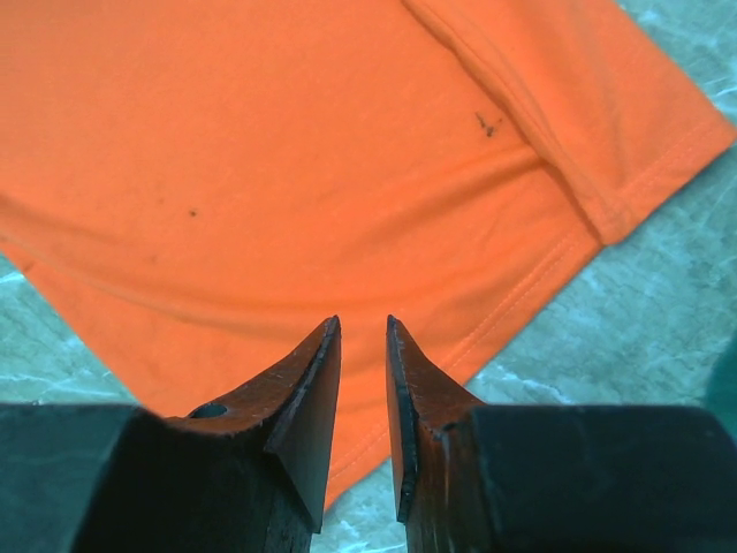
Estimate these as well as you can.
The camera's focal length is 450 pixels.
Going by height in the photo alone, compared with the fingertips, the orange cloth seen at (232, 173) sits higher.
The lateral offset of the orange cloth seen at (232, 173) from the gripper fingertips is 3in to the left.
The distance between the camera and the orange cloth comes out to 11in.
